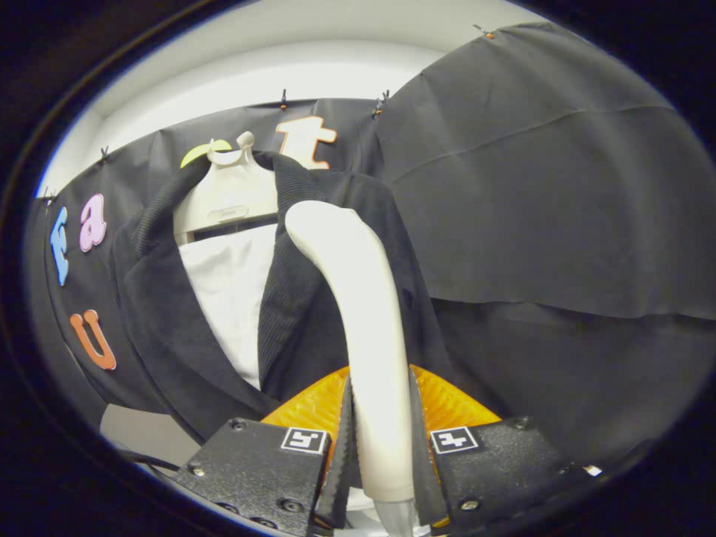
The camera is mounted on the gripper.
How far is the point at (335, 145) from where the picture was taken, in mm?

It's 746 mm away.

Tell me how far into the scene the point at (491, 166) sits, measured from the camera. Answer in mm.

Looks like 379 mm.

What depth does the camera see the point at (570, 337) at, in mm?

The point at (570, 337) sits about 286 mm away.

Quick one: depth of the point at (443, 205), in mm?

Looks like 518 mm.

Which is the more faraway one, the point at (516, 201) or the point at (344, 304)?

It's the point at (516, 201).

